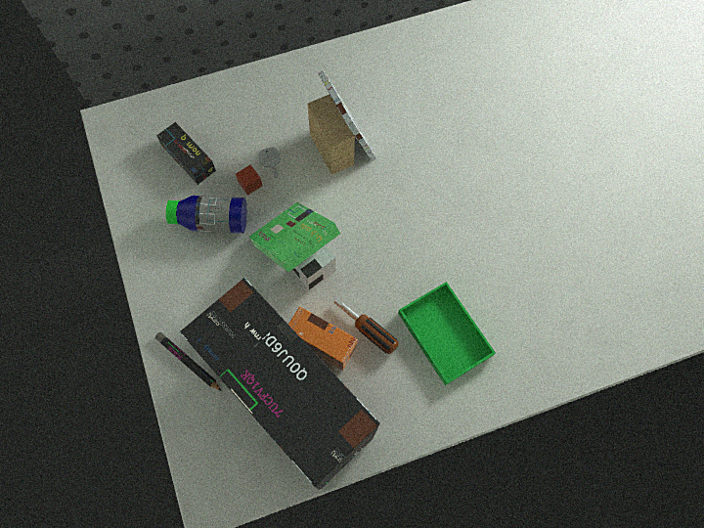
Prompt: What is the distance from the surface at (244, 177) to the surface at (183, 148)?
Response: Around 0.090 m.

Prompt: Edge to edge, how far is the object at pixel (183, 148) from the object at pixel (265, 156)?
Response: Around 0.060 m.

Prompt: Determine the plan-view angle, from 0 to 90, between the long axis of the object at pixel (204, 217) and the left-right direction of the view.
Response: Around 3°.

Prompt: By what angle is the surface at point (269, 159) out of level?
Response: Around 1°.

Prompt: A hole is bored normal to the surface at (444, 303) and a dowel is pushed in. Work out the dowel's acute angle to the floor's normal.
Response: Around 0°.

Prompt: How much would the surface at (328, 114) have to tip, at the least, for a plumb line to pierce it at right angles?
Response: Around 0°.

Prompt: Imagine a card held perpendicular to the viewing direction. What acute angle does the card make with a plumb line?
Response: Around 70°.

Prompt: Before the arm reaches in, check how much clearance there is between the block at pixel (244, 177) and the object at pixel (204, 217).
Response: Around 0.017 m.

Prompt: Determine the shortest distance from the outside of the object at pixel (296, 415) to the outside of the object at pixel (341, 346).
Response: Around 0.006 m.

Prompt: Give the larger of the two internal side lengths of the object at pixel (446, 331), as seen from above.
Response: Around 0.099 m.

